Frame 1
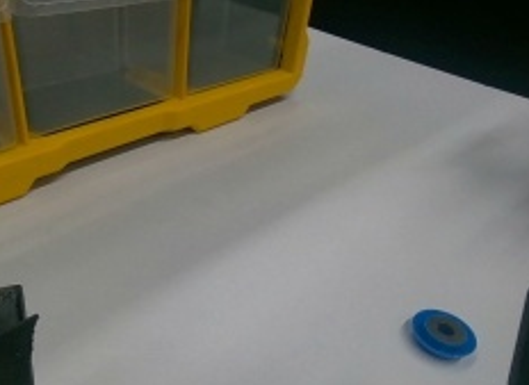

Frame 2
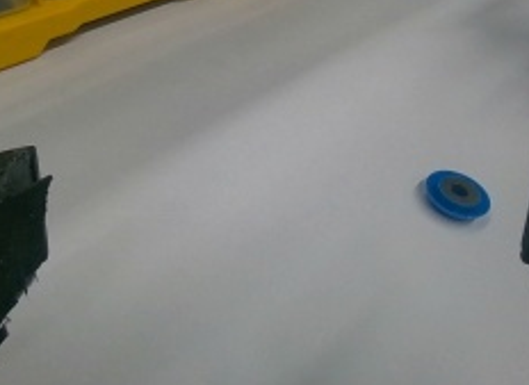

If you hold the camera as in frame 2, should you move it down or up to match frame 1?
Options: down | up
up
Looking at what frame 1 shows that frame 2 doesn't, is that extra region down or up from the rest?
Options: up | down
up
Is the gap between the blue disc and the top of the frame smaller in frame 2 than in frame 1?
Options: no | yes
yes
